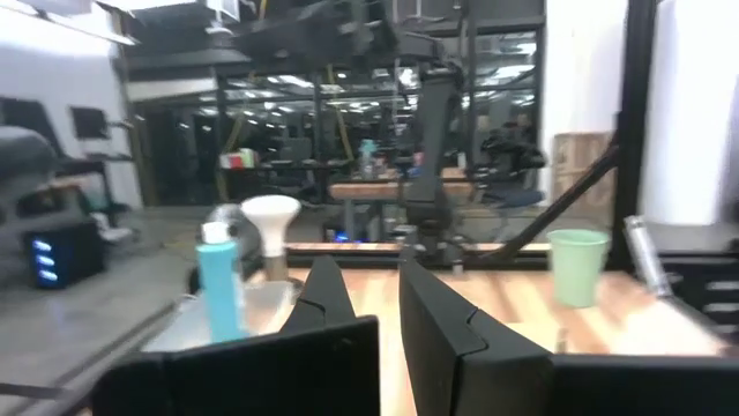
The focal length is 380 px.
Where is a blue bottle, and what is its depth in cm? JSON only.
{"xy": [219, 279], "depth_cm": 47.6}
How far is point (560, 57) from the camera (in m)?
3.643
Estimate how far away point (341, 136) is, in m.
4.209
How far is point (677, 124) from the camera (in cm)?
296.4
